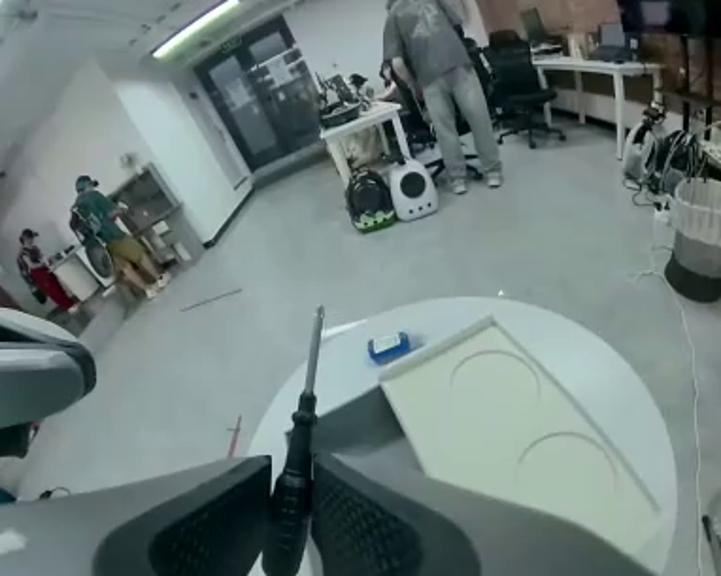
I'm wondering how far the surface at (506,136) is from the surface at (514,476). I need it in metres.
3.35 m

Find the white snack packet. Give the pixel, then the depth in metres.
I don't see the white snack packet anywhere in the frame.

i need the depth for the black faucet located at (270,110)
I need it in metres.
I can't tell, because I don't see any black faucet.

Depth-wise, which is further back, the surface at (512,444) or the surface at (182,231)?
the surface at (182,231)

